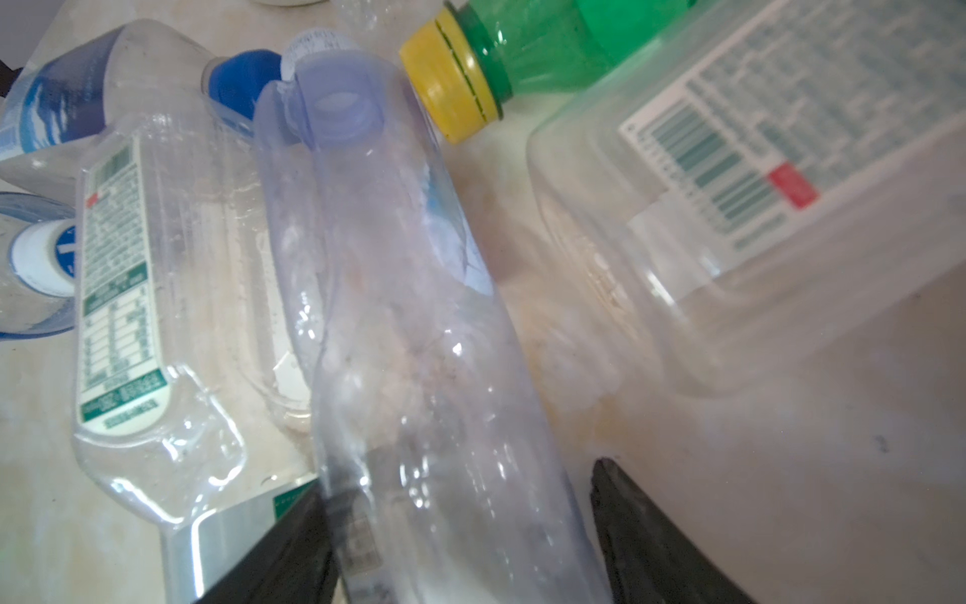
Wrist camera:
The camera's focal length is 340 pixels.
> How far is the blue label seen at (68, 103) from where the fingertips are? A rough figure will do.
19 cm.
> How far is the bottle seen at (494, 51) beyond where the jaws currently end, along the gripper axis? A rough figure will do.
4 cm.
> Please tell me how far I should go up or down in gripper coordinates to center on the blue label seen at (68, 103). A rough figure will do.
Up 9 cm.
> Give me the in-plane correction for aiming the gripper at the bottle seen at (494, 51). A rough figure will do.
Right 1 cm, up 10 cm.
